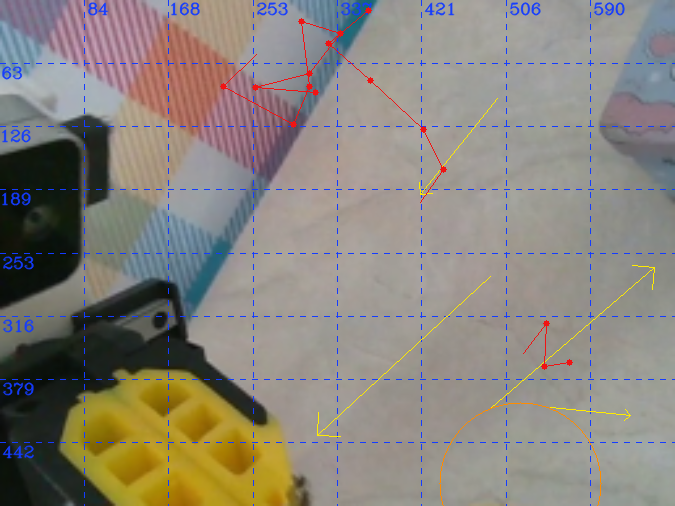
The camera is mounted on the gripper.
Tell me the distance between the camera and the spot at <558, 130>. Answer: ~437 millimeters.
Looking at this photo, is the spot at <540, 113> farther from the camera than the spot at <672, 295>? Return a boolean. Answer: True
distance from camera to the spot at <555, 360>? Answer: ~368 millimeters.
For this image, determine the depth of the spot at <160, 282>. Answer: ~204 millimeters.
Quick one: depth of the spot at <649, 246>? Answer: ~359 millimeters.
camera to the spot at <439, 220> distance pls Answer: ~482 millimeters.
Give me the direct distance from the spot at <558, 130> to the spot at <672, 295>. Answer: ~143 millimeters.
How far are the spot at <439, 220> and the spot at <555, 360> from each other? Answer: ~149 millimeters.
